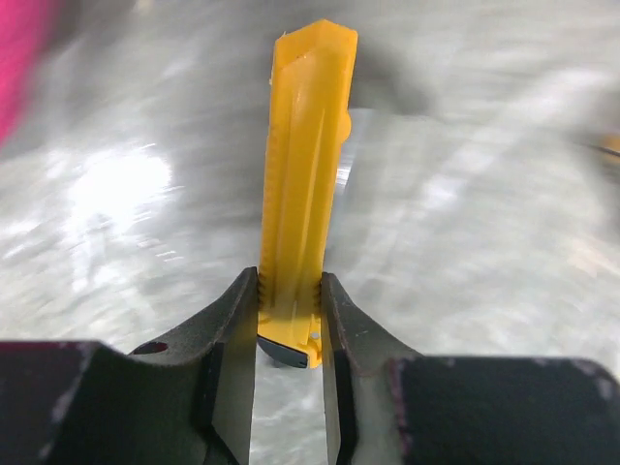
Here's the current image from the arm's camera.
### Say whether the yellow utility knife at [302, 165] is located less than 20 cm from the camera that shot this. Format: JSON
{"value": true}

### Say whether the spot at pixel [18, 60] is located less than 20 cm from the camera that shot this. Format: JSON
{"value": true}

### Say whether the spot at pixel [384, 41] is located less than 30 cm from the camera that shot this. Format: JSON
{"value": true}

